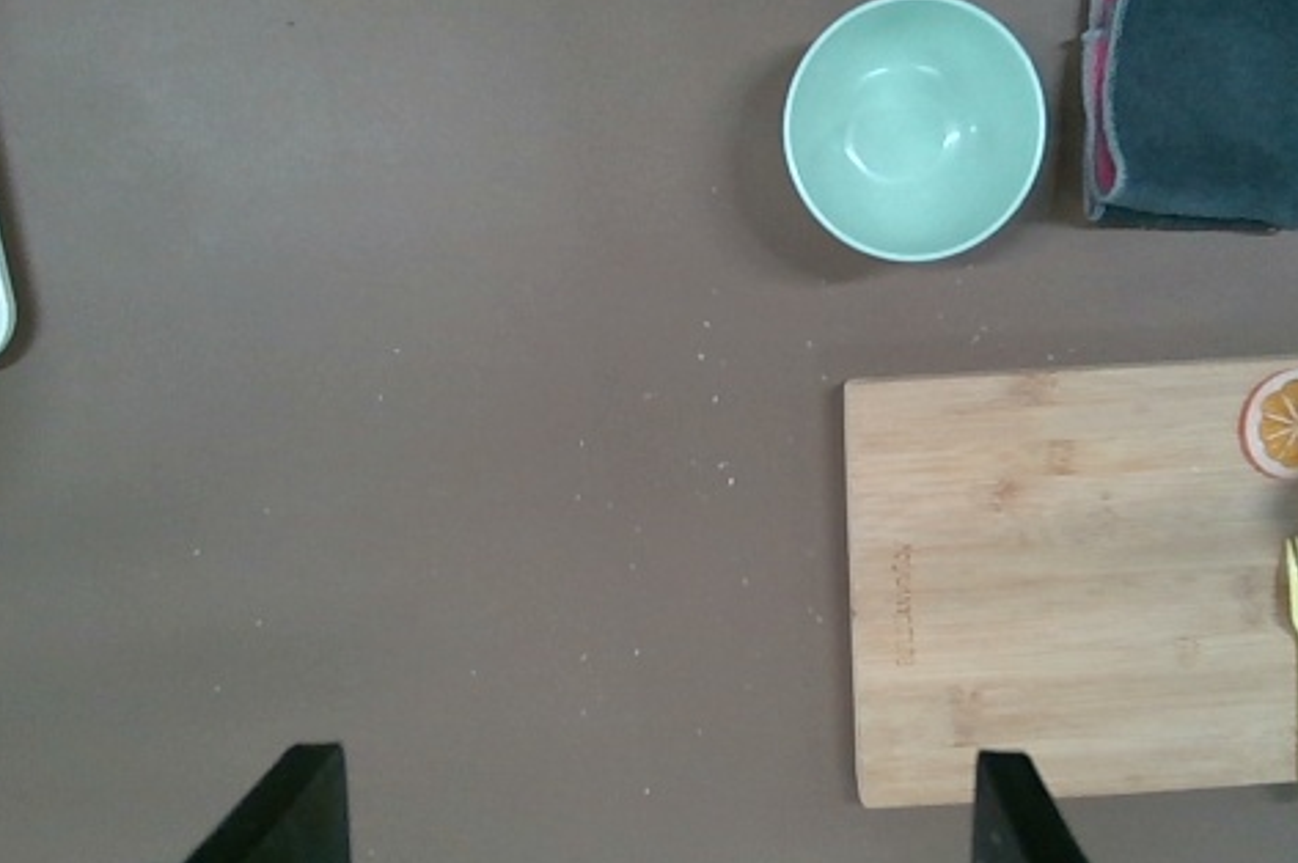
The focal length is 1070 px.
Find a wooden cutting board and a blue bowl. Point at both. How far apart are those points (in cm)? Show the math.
Wooden cutting board: pixel (1068, 534), depth ≈ 55.7 cm
Blue bowl: pixel (914, 111), depth ≈ 52.0 cm
Gap in the image plane ≈ 22.9 cm
Depth gap = 55.7 - 52.0 = 3.7 cm
Straight-line distance = sqrt(gap in the image plane^2 + depth gap^2) = sqrt(22.9^2 + 3.7^2) = 23.2 cm
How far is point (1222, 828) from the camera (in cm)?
59.9
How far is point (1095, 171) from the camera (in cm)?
51.7
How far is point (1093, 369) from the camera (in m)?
0.545
